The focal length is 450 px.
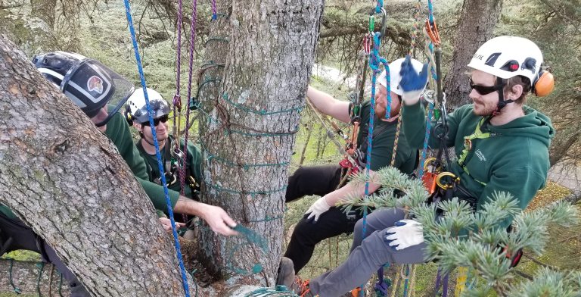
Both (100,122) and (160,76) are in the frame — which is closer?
(100,122)

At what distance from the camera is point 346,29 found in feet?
17.2

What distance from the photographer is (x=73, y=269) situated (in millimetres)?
1792

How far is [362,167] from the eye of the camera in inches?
115

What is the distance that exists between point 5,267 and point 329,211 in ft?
6.48

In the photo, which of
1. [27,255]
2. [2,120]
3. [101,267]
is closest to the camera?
[2,120]

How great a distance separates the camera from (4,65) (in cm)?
147

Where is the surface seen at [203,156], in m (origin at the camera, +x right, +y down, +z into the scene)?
(-0.44, 0.04, 2.30)

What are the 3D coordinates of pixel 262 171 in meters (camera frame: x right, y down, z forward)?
(-0.13, 0.11, 2.15)

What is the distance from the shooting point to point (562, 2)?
4.66 metres

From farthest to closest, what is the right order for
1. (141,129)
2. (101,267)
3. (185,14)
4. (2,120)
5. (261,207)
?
(185,14)
(141,129)
(261,207)
(101,267)
(2,120)

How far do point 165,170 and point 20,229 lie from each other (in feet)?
3.17

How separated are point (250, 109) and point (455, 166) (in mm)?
1474

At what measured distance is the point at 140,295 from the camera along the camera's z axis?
1886 mm

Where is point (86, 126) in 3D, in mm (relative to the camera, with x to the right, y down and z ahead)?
(-754, -80, 1680)

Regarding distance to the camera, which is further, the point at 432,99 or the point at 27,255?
the point at 27,255

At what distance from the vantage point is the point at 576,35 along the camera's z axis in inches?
202

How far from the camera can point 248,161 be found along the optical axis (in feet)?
6.95

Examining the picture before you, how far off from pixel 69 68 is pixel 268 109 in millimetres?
1053

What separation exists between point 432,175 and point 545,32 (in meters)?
3.15

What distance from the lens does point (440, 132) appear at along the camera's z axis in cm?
277

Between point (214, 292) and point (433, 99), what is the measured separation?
1.49 metres

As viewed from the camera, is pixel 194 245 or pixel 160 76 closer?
pixel 194 245
